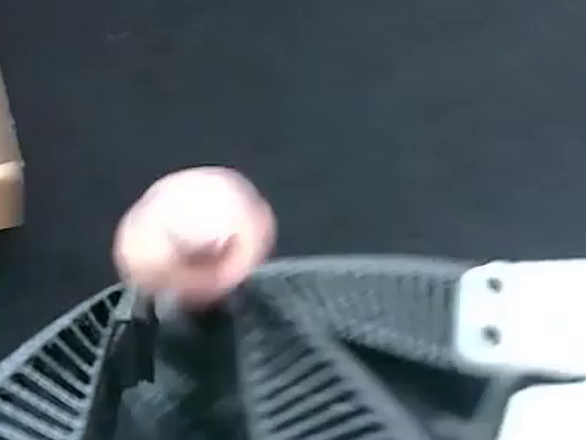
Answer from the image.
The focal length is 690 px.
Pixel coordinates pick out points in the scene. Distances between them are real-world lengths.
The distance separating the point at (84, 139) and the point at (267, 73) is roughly 83 mm.
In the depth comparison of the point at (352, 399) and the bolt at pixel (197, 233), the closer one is the point at (352, 399).
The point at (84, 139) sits 257 mm from the camera.
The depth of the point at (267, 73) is 293 mm.
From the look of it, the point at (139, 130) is 265 mm from the camera.
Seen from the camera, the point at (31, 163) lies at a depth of 247 mm.
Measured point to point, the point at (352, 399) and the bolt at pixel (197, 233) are 42 mm apart.
